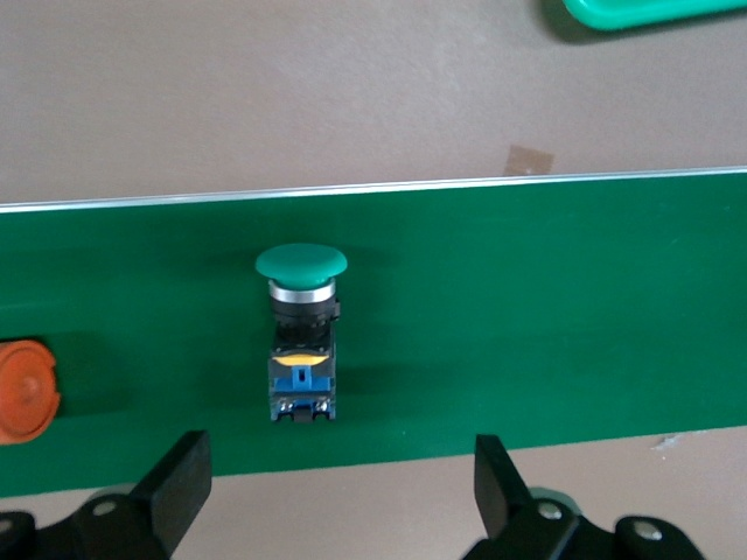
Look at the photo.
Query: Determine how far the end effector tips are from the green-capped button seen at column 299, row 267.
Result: Approximately 7.2 cm.
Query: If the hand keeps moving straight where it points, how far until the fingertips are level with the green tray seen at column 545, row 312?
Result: I'd say 7.1 cm.
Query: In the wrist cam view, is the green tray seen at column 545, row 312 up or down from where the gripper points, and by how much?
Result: 3.6 cm up relative to the gripper axis.
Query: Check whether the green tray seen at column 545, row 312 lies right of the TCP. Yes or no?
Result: Yes.
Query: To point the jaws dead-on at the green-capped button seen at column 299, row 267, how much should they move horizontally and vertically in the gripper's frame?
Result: Shift 2.1 cm left and 6.3 cm up.
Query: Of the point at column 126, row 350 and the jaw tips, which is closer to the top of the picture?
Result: The point at column 126, row 350 is closer to the top edge than the jaw tips.
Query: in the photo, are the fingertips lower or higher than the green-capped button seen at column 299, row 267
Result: In the photo, the fingertips appear lower than the green-capped button seen at column 299, row 267.
